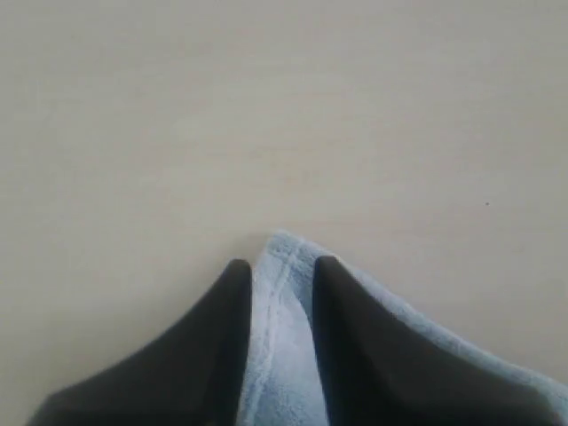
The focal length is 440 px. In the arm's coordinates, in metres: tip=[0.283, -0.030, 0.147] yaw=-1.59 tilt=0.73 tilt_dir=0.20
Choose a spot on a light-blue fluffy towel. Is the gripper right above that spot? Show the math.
Light-blue fluffy towel: at (280, 395)
Where the gripper would land: (333, 335)
Offset right in the image: about -0.031 m
Offset up in the image: about -0.034 m
Image right, in the arm's axes = (cos(yaw), sin(yaw)) = (cos(-1.59), sin(-1.59)) = (-0.019, -1.000)
Image up, in the arm's axes = (-sin(yaw), cos(yaw)) = (1.000, -0.019)
Move = offset right * image right + offset up * image up = -0.031 * (-0.019, -1.000) + (-0.034) * (1.000, -0.019) = (-0.033, 0.032) m
Target = tip + move = (0.283, -0.030) + (-0.033, 0.032) = (0.250, 0.002) m
Length of the move = sqrt((-0.033)^2 + 0.032^2) = 0.046 m
Lined up (within 0.02 m)? 0.046 >= 0.02, so no
